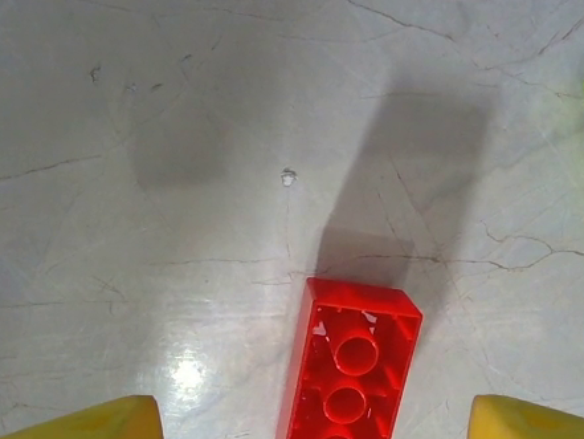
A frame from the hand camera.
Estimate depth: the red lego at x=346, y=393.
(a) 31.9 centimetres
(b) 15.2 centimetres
(b)
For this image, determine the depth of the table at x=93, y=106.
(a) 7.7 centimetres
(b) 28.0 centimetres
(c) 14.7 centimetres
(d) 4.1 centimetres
(c)
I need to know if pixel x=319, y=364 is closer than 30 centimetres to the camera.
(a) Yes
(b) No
(a)
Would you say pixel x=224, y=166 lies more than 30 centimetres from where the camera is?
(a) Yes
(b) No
(b)
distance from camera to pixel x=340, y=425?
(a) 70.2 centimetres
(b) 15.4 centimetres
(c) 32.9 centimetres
(b)
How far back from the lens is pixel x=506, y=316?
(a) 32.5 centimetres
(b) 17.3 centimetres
(b)
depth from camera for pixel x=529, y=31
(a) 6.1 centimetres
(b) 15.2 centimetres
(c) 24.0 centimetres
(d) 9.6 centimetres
(b)
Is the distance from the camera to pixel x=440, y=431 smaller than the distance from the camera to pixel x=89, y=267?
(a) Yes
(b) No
(b)
